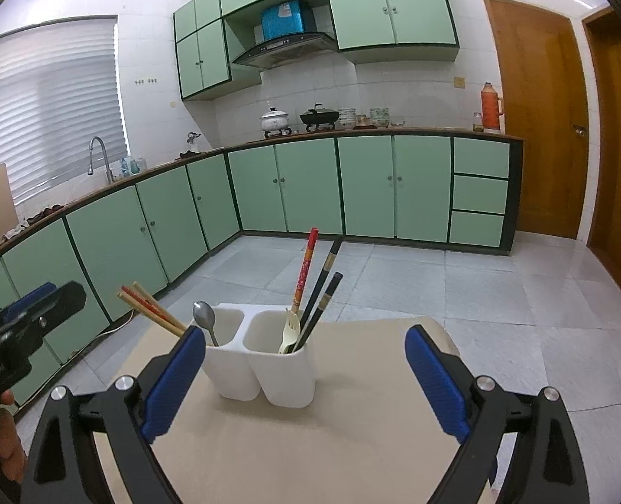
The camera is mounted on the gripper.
> How far away does the spot at (148, 292) sit from the point where this was shot? Answer in metres. Leave out the unit.
1.42
> How far from the spot at (358, 37) is the spot at (237, 215)? Answer in metres. Leave out the unit.
1.70
> Of the two, the spot at (476, 213) and the spot at (237, 215), which one is farther back?
spot at (237, 215)
> depth from camera for the spot at (358, 37)
Answer in metres. Leave out the unit.
1.25
> How far do you reckon the spot at (293, 157) is from the spot at (186, 90)? Answer in metres. Leave out the unit.
1.33
